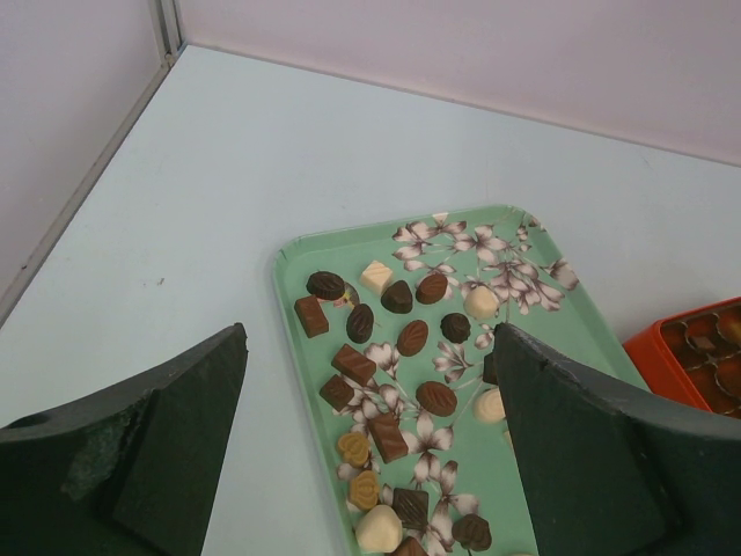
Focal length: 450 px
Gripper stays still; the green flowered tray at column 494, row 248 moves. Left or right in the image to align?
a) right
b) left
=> b) left
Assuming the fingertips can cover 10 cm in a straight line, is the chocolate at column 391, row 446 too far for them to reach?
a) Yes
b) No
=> a) Yes
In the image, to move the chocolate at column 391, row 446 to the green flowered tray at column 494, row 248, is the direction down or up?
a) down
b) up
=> b) up
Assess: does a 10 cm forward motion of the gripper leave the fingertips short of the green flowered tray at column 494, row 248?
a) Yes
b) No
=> a) Yes
